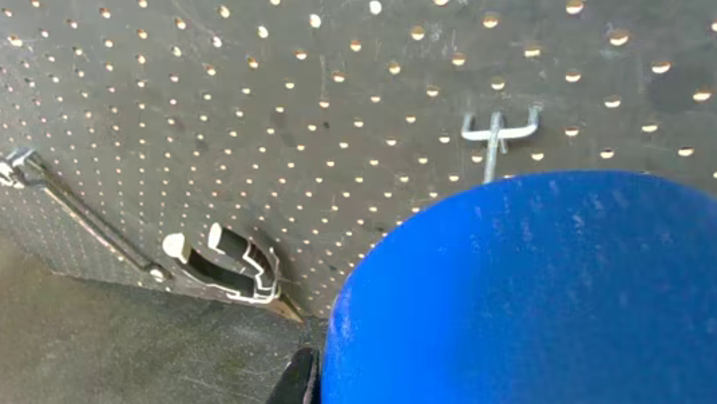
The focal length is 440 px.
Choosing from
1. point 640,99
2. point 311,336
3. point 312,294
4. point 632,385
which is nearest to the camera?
point 632,385

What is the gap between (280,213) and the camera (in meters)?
0.298

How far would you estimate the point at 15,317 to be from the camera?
61.9 centimetres

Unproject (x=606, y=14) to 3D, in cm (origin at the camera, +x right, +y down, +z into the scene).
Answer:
(7.8, -5.9, 14.4)

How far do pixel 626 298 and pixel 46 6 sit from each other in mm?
260

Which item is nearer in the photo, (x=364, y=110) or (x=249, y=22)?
(x=249, y=22)

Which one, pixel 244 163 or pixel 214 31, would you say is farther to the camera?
pixel 244 163

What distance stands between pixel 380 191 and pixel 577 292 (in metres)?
0.188

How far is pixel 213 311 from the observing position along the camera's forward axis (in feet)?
1.593

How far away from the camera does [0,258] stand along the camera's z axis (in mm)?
735

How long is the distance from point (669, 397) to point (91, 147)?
1.106ft

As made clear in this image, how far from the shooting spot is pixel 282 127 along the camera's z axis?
0.225 m

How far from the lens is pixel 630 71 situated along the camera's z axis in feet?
0.513

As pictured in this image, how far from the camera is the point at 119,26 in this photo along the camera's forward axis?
20.3 cm

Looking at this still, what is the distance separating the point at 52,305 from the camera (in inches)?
23.74

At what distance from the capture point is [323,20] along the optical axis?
0.171 meters

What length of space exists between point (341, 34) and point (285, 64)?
3.3 centimetres

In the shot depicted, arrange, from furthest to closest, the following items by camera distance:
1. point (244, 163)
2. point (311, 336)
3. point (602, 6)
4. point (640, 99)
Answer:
point (311, 336)
point (244, 163)
point (640, 99)
point (602, 6)

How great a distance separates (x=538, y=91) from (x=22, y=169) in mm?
368

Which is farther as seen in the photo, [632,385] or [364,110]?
[364,110]

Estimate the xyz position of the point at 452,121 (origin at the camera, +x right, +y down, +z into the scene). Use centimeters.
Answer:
(4.0, -3.5, 19.3)

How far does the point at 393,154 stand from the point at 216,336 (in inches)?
13.43

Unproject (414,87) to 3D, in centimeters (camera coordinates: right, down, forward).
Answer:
(2.3, -4.7, 18.4)
